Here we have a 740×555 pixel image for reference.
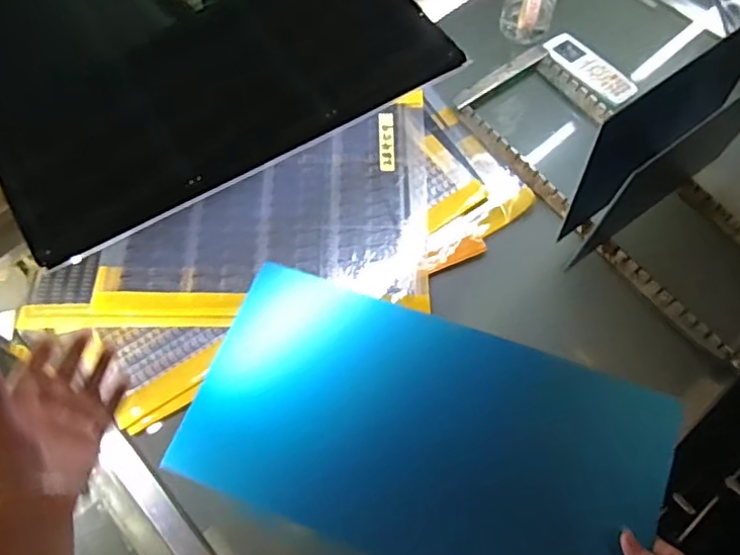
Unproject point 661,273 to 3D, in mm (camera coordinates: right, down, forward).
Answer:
(410, -3, 829)

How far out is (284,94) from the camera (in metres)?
0.521

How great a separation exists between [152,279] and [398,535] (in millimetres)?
455

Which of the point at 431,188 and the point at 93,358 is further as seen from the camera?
the point at 431,188

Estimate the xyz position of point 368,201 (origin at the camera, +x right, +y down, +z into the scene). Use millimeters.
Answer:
(-2, -102, 832)

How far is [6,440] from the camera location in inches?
14.96

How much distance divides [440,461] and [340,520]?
0.430 feet

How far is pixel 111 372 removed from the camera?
721 mm

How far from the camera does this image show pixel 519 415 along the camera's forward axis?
63.5cm

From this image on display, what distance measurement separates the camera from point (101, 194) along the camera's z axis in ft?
1.547

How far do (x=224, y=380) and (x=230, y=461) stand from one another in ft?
0.298

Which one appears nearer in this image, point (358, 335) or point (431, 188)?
point (358, 335)

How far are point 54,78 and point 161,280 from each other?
31.3 cm

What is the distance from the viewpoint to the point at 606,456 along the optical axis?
58.6cm

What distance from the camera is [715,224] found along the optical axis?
2.652 ft

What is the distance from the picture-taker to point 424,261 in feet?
2.576

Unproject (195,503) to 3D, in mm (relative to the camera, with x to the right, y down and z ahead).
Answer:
(-203, 265, 662)

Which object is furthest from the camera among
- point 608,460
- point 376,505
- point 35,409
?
point 376,505

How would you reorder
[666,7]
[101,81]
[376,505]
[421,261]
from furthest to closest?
[666,7], [421,261], [376,505], [101,81]

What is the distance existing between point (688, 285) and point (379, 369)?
460 mm

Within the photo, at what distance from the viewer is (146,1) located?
22.22 inches

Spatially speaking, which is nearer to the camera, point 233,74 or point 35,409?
point 35,409

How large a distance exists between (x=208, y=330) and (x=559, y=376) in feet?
1.411
